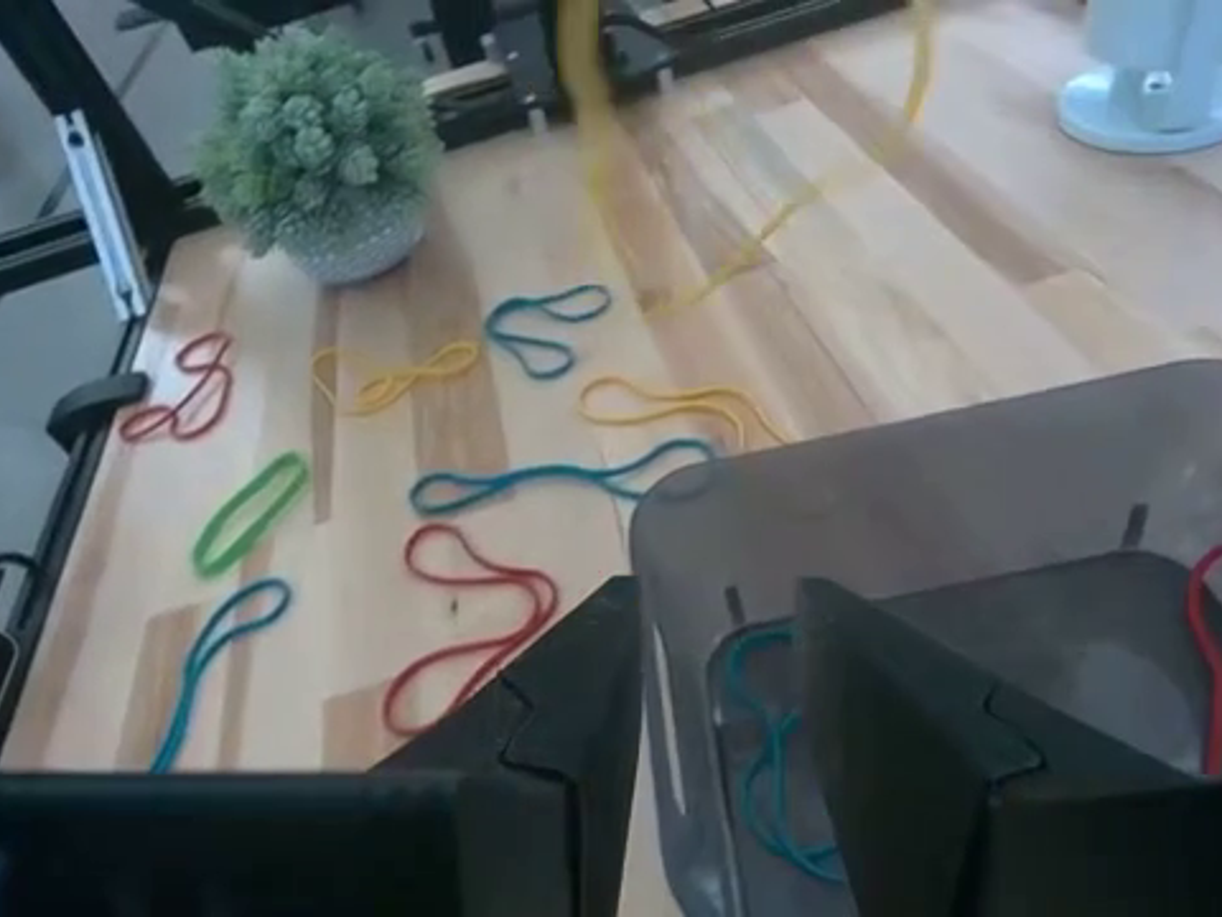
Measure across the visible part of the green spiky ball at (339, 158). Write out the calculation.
Real span ≈ 13.0 cm
Endpoints: (203, 135), (434, 174)
Span in the image = sqrt((434 - 203)^2 + (174 - 135)^2) = 234 px
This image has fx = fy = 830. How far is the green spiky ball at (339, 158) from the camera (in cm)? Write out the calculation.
Depth = focal length * real span / span in the image = 830 * 13.0 / 234 = 46.1 cm
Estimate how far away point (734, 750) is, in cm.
27.7
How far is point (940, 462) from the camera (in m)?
0.26
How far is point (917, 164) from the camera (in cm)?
50.9
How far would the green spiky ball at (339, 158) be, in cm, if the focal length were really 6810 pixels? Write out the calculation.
Depth = focal length * real span / span in the image = 6810 * 13.0 / 234 = 378.3 cm
